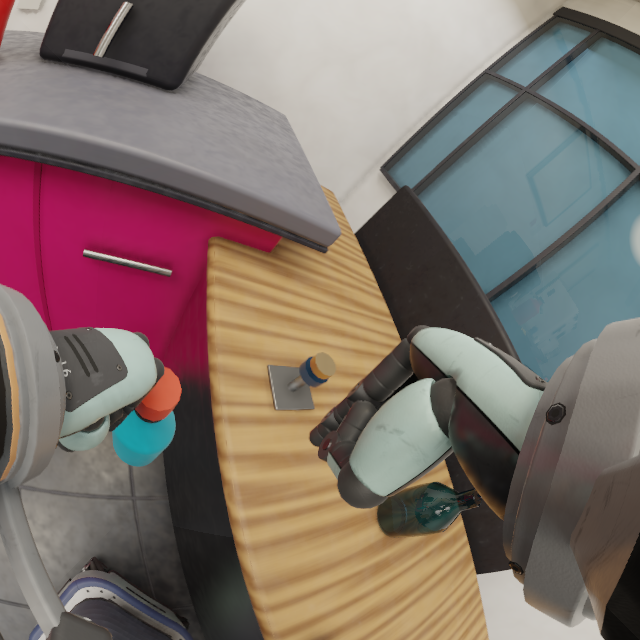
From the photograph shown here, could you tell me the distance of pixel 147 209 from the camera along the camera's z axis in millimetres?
507

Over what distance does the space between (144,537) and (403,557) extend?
0.853 m

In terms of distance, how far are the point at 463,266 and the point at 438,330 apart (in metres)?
0.858

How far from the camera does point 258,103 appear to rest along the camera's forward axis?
3.166ft

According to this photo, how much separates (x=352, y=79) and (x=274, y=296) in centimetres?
144.6

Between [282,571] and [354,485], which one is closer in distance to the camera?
[354,485]

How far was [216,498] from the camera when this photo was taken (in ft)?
1.475

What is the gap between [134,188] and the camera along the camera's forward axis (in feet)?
1.492

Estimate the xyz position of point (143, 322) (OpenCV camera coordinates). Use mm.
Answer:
(-583, 8, 818)

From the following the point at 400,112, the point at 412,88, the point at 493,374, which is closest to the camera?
the point at 493,374

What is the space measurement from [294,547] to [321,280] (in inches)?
26.02

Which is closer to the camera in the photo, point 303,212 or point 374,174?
point 303,212

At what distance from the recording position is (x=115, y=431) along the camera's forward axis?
0.653 feet

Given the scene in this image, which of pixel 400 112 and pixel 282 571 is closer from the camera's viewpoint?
pixel 282 571

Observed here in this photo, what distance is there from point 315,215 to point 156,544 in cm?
116.2

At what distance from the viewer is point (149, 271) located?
2.013ft

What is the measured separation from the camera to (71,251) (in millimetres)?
507

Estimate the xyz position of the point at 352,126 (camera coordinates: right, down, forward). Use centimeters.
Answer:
(20.1, -119.5, 147.2)

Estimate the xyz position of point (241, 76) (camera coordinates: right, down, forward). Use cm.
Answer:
(-41.1, -127.3, 106.6)

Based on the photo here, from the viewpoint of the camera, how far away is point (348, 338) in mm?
737

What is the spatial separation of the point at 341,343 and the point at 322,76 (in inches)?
57.67

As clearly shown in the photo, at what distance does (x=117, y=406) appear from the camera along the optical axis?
3.97 inches

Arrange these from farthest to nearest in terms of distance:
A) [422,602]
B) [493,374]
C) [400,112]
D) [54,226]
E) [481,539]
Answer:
[400,112]
[481,539]
[54,226]
[422,602]
[493,374]
